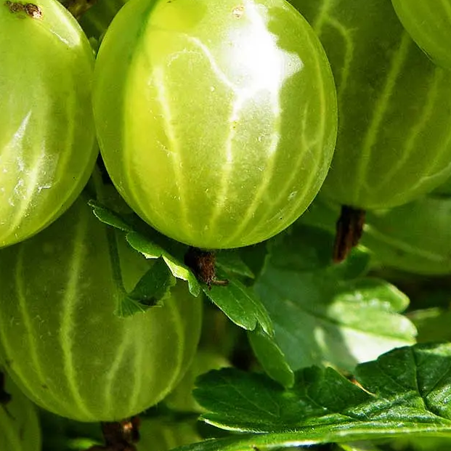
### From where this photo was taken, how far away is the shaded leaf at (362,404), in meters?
0.117 meters.

